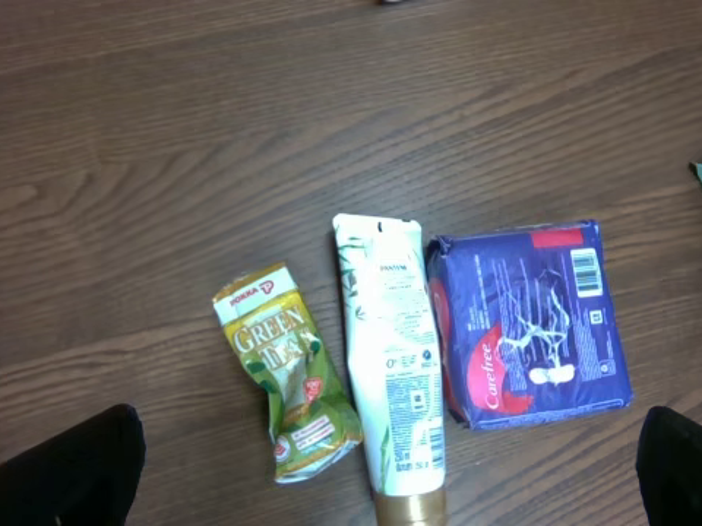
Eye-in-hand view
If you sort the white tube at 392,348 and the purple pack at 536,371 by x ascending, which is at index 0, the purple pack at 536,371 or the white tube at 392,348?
The white tube
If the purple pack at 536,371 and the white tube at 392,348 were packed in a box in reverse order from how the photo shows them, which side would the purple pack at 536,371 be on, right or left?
Left
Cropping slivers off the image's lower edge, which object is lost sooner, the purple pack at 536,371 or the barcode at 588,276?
The purple pack
